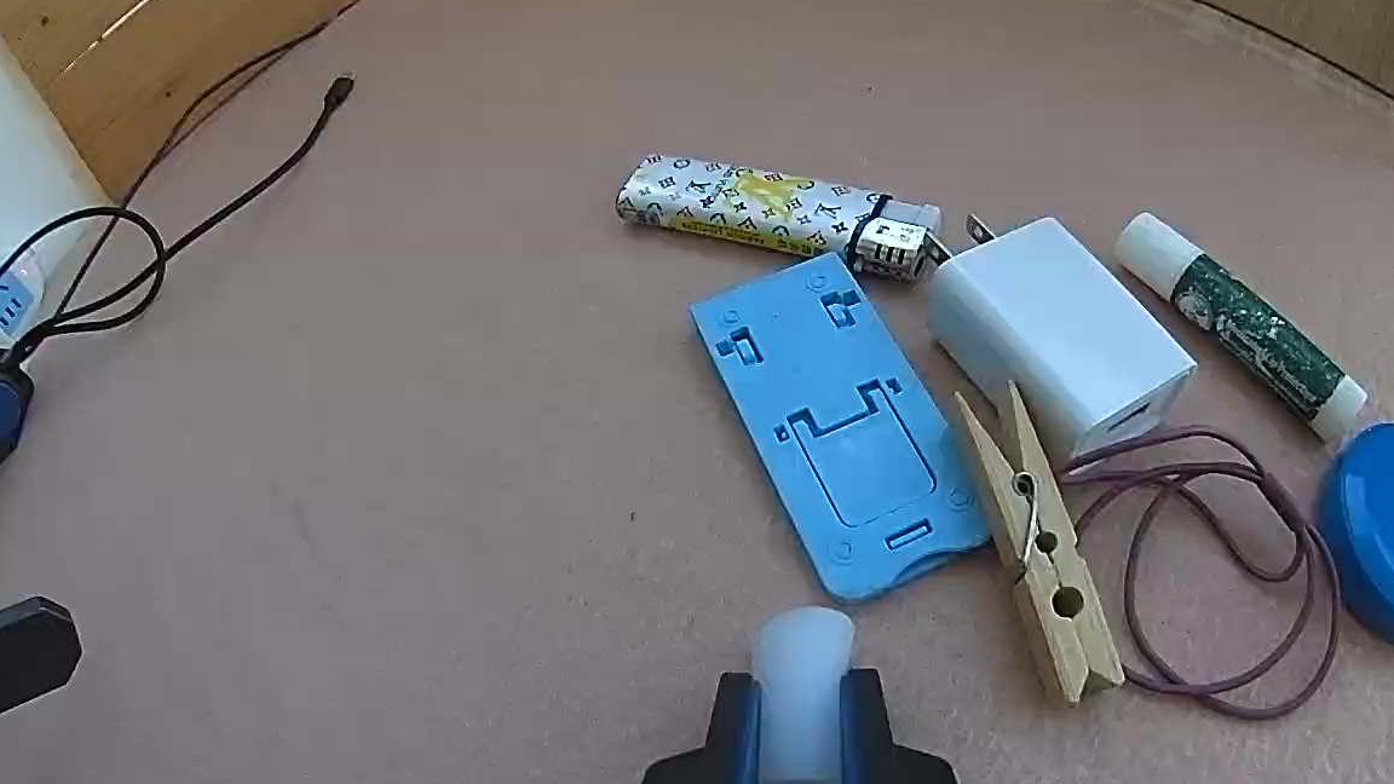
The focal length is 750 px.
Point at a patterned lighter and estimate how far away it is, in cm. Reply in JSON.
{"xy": [773, 208], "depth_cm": 17.1}
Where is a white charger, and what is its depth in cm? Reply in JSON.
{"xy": [1058, 334], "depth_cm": 13.3}
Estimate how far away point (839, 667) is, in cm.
11.9
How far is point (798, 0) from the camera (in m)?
0.246
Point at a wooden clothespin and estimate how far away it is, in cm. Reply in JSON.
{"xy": [1042, 545], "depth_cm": 12.7}
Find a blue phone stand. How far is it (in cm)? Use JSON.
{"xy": [842, 439], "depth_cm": 14.6}
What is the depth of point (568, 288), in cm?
18.0
